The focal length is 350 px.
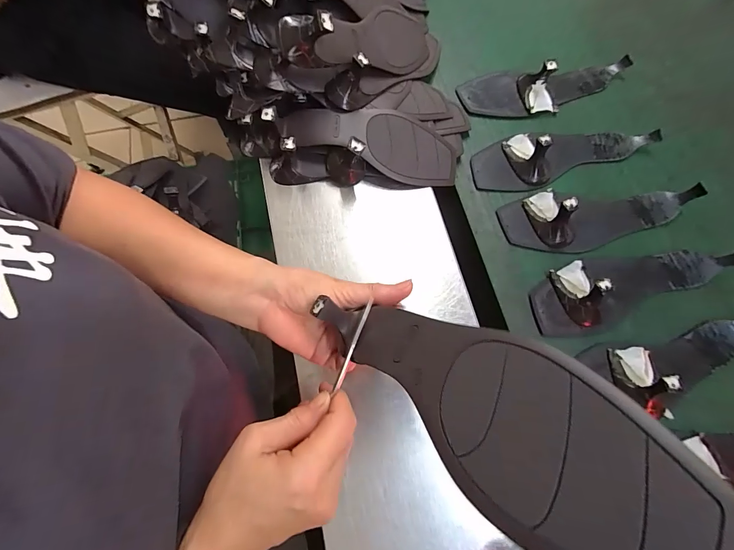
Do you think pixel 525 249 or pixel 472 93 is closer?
pixel 525 249

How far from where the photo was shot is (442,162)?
421mm

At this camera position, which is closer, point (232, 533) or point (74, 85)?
point (232, 533)

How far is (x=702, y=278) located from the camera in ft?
1.315

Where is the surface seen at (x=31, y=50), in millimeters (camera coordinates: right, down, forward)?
(-678, -453, 700)

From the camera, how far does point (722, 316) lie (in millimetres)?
387

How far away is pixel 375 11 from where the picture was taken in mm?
418

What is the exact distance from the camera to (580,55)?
537 millimetres

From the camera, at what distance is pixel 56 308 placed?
0.180 metres

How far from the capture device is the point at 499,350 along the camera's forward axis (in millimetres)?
187

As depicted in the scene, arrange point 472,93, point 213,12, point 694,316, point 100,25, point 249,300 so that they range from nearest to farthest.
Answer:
point 249,300, point 694,316, point 213,12, point 472,93, point 100,25

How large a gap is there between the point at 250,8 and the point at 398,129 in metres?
0.195

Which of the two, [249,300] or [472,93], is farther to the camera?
[472,93]

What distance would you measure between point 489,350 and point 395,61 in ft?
1.293

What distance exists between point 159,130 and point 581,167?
1332 millimetres

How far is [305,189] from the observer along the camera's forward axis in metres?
0.420

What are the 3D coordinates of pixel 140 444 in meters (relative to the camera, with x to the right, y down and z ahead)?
(-0.127, 0.095, 0.194)

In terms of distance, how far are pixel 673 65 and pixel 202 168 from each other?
790 mm

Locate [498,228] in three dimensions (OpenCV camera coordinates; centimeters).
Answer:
(16.1, -5.7, 42.5)

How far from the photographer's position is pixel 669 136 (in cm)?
46.1

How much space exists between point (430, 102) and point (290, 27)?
0.192 meters

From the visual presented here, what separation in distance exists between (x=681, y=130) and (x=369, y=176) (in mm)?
426

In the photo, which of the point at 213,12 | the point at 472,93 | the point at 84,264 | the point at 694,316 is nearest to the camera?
the point at 84,264
